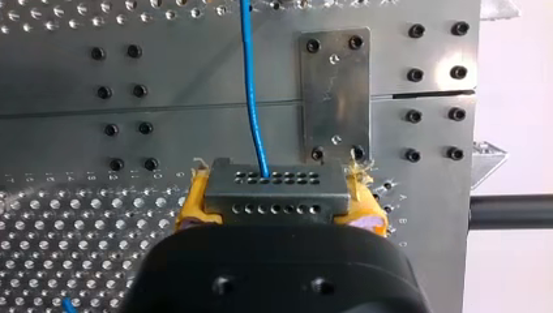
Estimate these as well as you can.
**Question:** quick check: pixel (84, 161) or the small bolted plate at pixel (335, 91) closer to cam?
**Answer:** the small bolted plate at pixel (335, 91)

**Question:** Using depth, how far is the small bolted plate at pixel (335, 91) from pixel (84, 161)?
**Answer:** 22.6 cm

**Question:** How far do you reckon pixel (522, 209) is from pixel (56, 189)?
**Answer:** 40.7 cm

**Question:** Estimate the camera's range to pixel (449, 258).
**Answer:** 32.2 cm

**Question:** Can you estimate how far pixel (331, 71) is from pixel (38, 24)?
**Answer:** 24.1 cm

**Question:** Check if pixel (56, 189) is closer to camera than pixel (331, 71).
**Answer:** no

**Question:** What is the direct line distance between pixel (449, 258) and pixel (461, 180)?
**Answer:** 6.7 cm

